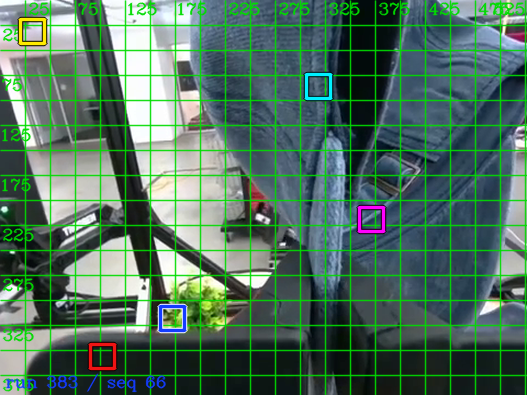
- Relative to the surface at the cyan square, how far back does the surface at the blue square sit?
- 52.3 centimeters
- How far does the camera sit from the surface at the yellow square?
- 493.7 centimeters
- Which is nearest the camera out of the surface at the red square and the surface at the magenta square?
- the surface at the red square
